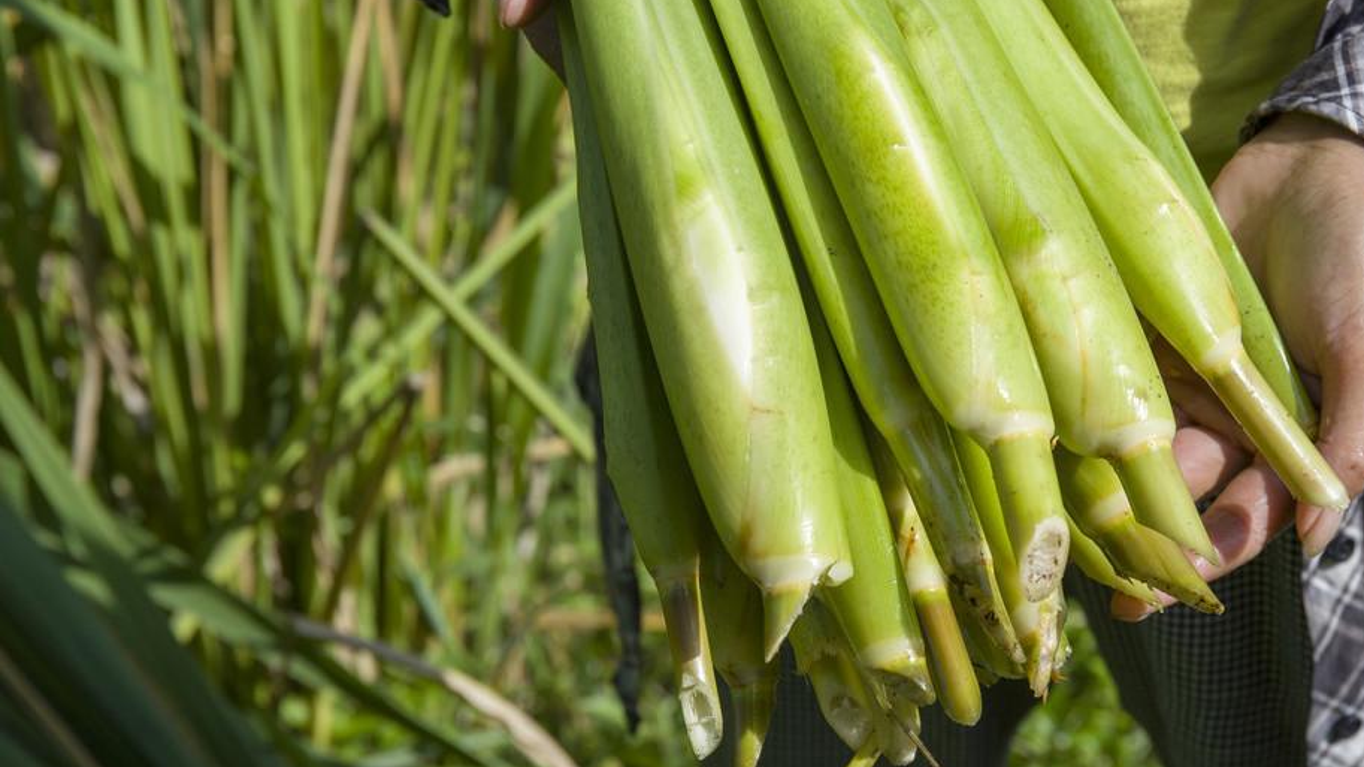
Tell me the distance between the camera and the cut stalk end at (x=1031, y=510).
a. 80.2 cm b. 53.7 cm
a
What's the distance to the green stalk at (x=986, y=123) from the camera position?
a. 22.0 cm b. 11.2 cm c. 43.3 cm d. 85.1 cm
d
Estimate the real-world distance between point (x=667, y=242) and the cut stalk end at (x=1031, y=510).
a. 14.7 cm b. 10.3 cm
a
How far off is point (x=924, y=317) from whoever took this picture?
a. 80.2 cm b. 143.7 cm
a
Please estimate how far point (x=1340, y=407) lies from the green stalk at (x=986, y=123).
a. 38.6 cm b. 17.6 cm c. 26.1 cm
b
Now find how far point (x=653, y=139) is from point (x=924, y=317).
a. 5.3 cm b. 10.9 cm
b
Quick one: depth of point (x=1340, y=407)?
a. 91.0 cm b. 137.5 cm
a
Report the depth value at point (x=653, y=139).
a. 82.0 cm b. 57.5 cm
a
